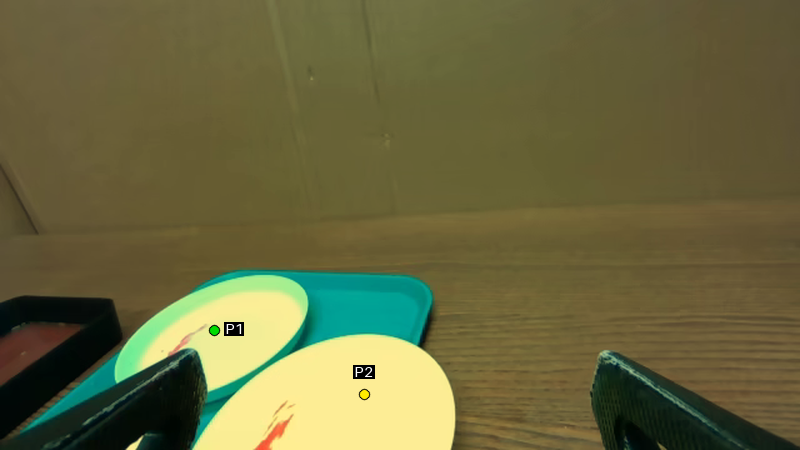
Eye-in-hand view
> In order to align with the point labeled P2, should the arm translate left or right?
left
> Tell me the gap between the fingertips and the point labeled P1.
40.1 cm
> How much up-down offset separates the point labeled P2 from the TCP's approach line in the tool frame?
down 17.8 cm
